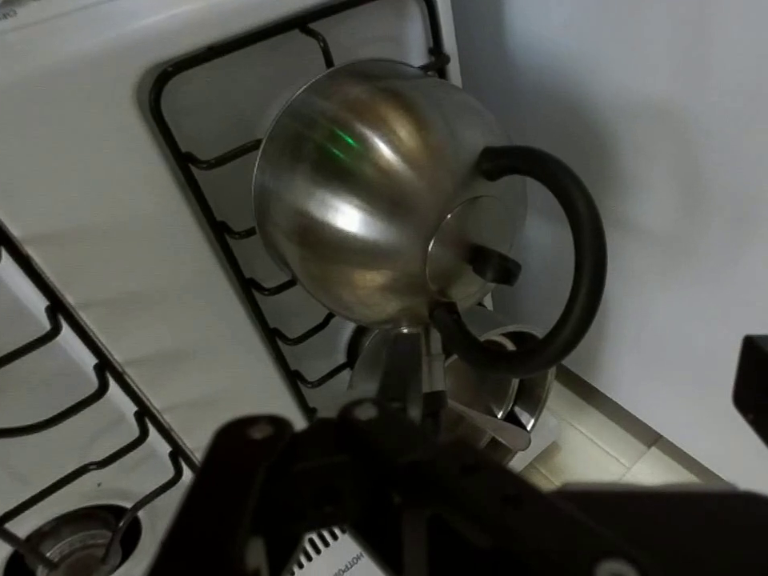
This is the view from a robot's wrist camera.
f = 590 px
> Looking at the silver kettle, how wide is it?
Just about 16.7 cm.
> How far is the arched black handle at (506, 161) from me, looking through this camera?
It's 36.9 cm away.
> how far apart the arched black handle at (506, 161) and the silver kettle at (388, 201)
That's roughly 7.8 cm.
